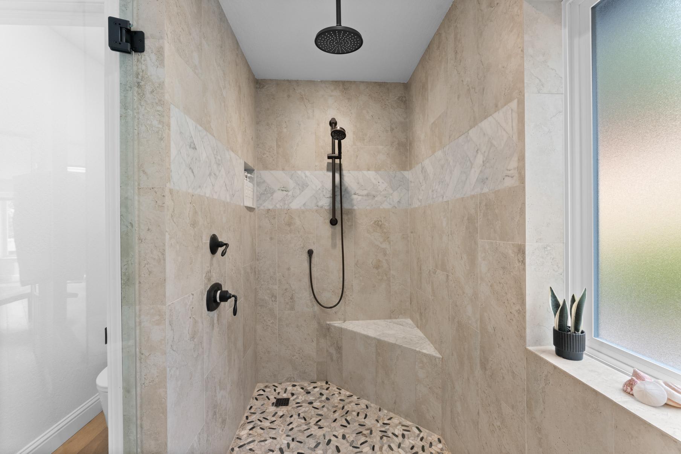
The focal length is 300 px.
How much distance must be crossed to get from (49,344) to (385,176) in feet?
7.50

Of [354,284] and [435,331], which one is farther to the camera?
[354,284]

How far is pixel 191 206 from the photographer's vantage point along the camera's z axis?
4.19ft

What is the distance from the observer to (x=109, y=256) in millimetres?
1004

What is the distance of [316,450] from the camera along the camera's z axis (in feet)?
5.76

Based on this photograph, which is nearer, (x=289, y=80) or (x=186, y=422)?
(x=186, y=422)

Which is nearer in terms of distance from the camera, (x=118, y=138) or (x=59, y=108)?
(x=59, y=108)

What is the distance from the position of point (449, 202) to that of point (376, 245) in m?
0.93

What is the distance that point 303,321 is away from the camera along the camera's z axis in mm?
2555

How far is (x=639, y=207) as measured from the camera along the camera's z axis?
2.91ft

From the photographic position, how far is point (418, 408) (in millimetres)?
1997

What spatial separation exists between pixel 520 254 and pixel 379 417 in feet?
5.17

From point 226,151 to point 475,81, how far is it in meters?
1.38

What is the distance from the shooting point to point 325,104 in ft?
8.46

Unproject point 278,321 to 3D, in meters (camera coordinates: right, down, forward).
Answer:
(-0.52, 0.80, 2.54)

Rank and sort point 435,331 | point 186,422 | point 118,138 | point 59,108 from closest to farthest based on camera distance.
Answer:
point 59,108 → point 118,138 → point 186,422 → point 435,331

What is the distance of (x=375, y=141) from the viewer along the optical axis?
8.55ft

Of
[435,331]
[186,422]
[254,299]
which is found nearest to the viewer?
[186,422]

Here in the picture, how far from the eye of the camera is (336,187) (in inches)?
102

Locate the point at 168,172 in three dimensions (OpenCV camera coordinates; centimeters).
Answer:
(-62, -20, 109)

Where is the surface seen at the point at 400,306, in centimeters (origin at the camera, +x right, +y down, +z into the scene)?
(53, 69, 261)

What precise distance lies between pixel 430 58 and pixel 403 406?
2387mm
